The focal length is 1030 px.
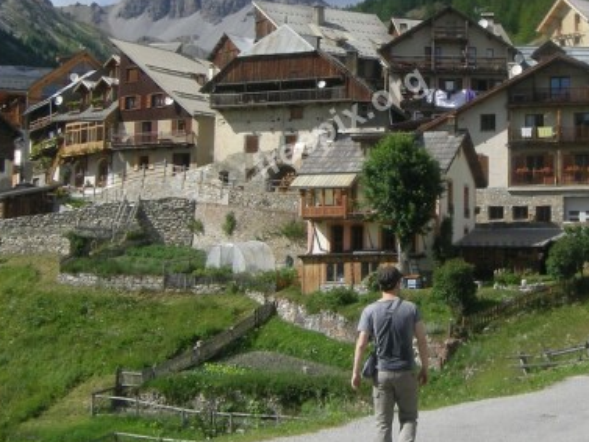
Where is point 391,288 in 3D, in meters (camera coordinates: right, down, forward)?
(1.14, 0.79, 12.14)

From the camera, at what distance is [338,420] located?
18.7 m

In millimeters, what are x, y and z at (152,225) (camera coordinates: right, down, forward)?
(-7893, 235, 58558)

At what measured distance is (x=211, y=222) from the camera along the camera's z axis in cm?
5646

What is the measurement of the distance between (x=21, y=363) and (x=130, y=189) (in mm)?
23877

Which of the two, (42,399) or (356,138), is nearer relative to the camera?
(42,399)

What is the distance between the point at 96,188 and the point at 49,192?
319 centimetres

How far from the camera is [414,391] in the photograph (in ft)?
39.7

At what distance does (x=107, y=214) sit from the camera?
195 feet

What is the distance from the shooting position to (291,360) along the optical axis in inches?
1514

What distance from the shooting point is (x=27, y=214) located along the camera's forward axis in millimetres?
67731

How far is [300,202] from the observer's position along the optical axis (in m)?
50.3

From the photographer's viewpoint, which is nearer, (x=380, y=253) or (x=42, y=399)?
(x=42, y=399)

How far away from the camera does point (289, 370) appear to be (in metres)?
36.7

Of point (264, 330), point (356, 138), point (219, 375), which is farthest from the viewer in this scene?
point (356, 138)

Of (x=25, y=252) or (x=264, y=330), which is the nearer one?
(x=264, y=330)

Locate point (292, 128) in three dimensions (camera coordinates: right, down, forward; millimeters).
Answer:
(-83, -6004, 67158)

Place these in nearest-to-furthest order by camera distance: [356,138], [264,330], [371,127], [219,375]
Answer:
[219,375], [264,330], [356,138], [371,127]

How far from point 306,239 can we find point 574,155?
1526 centimetres

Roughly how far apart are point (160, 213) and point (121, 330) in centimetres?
1517

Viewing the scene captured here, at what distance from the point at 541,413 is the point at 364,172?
27103 mm

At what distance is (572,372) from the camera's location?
81.3 ft

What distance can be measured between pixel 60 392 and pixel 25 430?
15.5 ft
